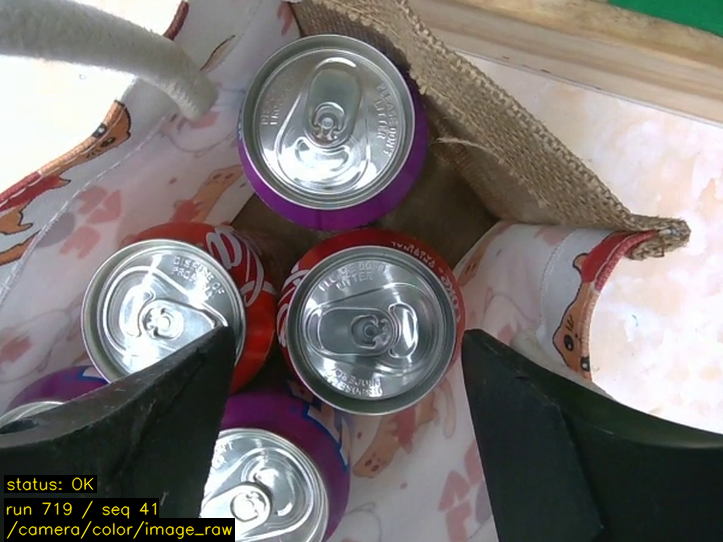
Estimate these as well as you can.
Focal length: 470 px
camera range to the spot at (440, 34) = 23.9 cm
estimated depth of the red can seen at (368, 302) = 14.8 cm
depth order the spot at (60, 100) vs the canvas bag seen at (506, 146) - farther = the spot at (60, 100)
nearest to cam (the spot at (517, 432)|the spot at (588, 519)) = the spot at (588, 519)
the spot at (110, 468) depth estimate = 7.4 cm
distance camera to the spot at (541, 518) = 8.4 cm
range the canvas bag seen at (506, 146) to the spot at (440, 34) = 14.5 cm
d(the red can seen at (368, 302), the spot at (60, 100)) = 23.1 cm
